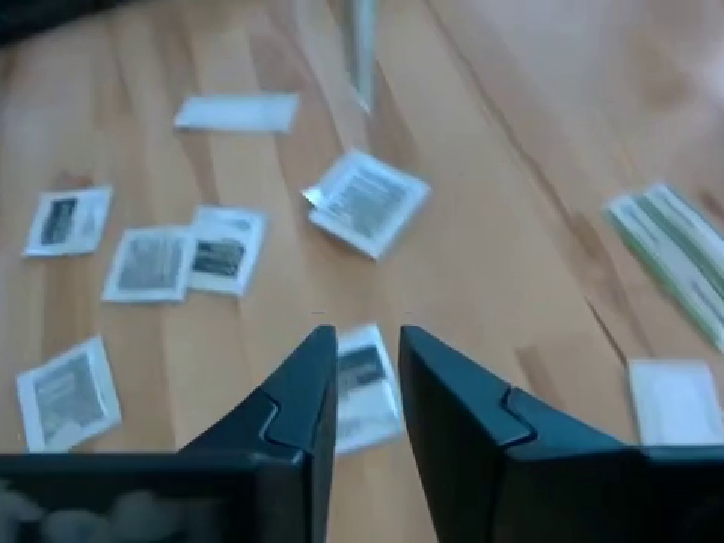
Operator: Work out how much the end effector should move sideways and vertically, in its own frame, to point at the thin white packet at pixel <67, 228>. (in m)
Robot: left: 0.188, down: 0.035
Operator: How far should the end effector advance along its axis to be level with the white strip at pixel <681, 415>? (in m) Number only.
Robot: 0.081
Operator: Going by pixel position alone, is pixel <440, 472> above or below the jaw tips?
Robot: below
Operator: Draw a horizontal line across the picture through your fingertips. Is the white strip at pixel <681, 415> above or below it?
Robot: below
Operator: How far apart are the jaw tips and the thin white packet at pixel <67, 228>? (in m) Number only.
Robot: 0.293
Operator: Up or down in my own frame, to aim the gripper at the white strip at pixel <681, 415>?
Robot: down
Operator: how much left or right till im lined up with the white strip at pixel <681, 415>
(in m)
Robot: right: 0.143
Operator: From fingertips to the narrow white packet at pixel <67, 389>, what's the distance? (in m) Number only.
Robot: 0.232
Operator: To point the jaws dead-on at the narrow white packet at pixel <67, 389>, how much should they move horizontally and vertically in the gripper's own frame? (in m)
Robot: left: 0.158, down: 0.104
